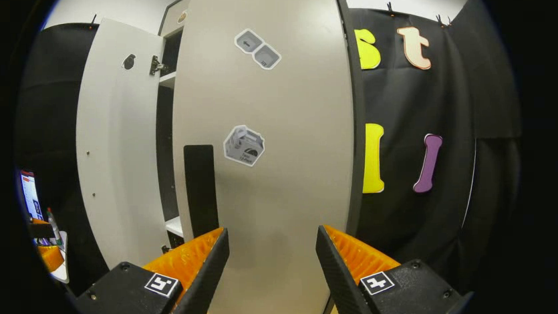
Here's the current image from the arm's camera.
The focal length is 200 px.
**I want the one farther from the camera, the surface at (x=422, y=184) or the surface at (x=337, y=96).**
Farther: the surface at (x=422, y=184)

**I want the one farther from the camera, the surface at (x=413, y=169) or the surface at (x=270, y=37).**
Farther: the surface at (x=413, y=169)

**I want the one farther from the camera, the surface at (x=161, y=50) or the surface at (x=109, y=110).**
Farther: the surface at (x=161, y=50)

**Please verify whether the lens is less than 70 cm from the surface at (x=149, y=236). Answer yes or no.**
yes

**What's the as-the-crow-flies distance from the surface at (x=270, y=37) to the surface at (x=109, y=110), in centimeters?**
37.8 cm or so.

**Estimate the distance that separates the surface at (x=422, y=184) and the surface at (x=337, y=96). I need it in centimeters.**
roughly 70.5 cm

